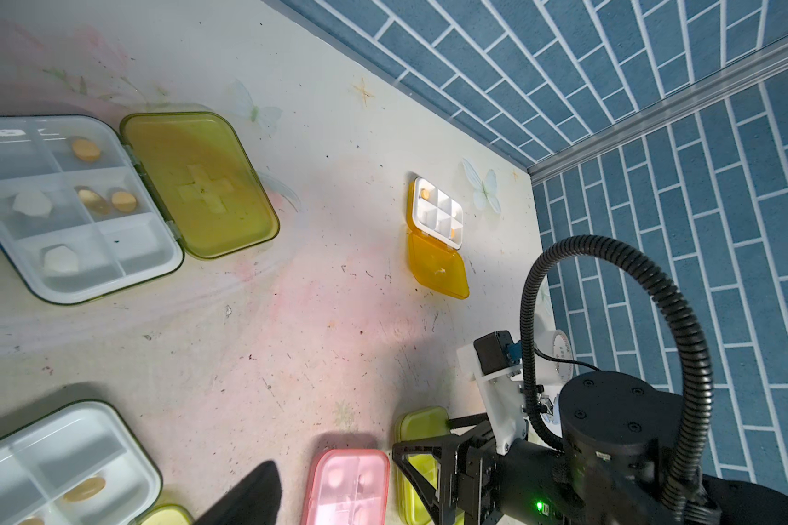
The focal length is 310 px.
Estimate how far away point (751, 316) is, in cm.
50.9
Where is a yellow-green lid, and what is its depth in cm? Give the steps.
Pixel: (200, 177)
Edges: (156, 199), (245, 154)
Size in the image = √((245 - 156)² + (199 - 154)²) = 100 px
True size ≈ 7.2 cm
Depth = focal length × true size / size in the image = 310 × 7.2 / 100 = 22.3 cm
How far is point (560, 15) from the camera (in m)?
0.390
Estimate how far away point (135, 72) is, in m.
0.216
